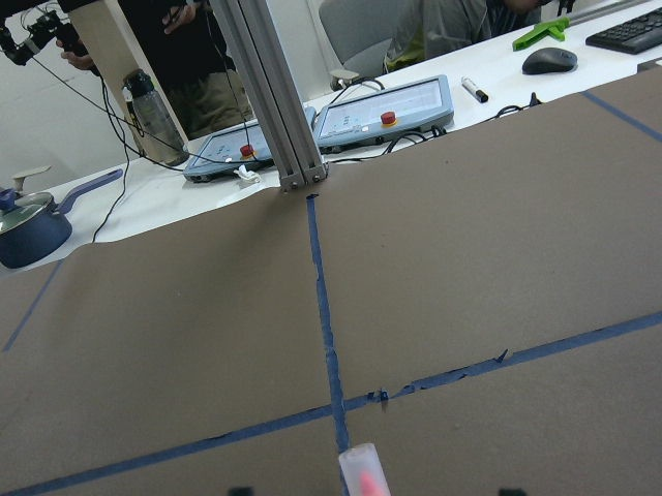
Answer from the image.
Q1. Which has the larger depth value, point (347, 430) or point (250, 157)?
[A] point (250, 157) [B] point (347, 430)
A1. [A]

